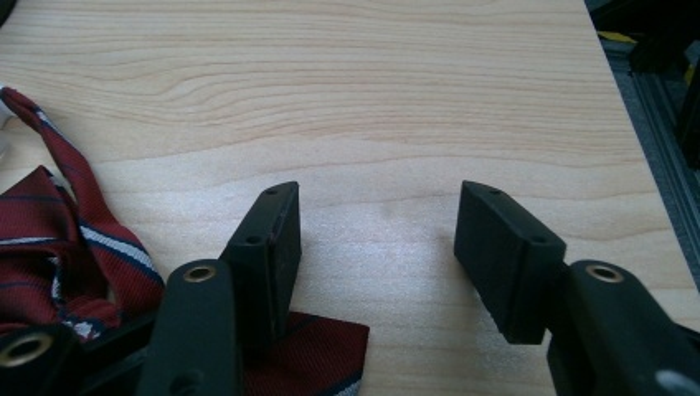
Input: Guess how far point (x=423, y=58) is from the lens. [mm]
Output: Roughly 155 mm from the viewpoint.
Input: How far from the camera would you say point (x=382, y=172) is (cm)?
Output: Around 13 cm.
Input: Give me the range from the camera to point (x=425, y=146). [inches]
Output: Estimated at 5 in.
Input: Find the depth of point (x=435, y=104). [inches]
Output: Estimated at 6 in.
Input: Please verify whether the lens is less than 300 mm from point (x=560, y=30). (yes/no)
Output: yes
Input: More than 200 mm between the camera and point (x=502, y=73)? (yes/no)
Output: no
